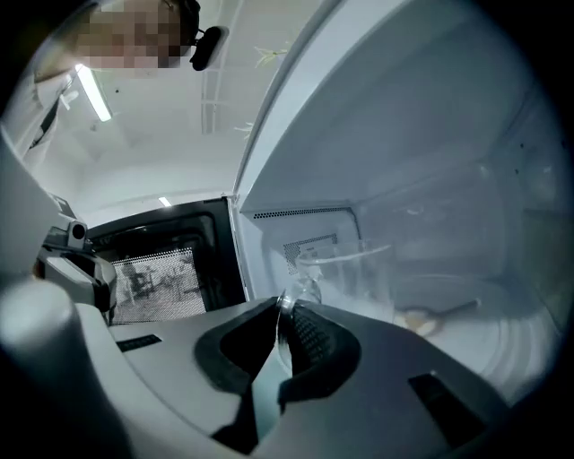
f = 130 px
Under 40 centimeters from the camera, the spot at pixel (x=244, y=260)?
yes
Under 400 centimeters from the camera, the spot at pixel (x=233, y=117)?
yes
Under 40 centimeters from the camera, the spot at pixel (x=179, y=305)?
yes
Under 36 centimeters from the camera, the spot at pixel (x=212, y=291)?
yes
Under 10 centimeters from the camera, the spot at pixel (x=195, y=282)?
no
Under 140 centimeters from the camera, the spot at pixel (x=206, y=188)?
no
